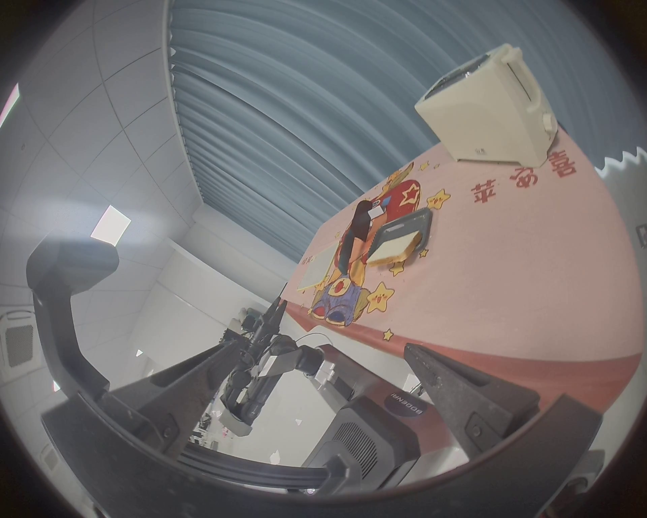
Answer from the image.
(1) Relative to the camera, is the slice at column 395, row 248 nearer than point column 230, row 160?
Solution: Yes
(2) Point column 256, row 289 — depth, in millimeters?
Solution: About 3840 mm from the camera.
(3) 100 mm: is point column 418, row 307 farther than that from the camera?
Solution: Yes
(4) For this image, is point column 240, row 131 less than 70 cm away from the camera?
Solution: No
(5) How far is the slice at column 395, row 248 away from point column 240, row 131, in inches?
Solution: My estimate is 69.4 in.
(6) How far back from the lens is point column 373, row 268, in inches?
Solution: About 15.1 in.
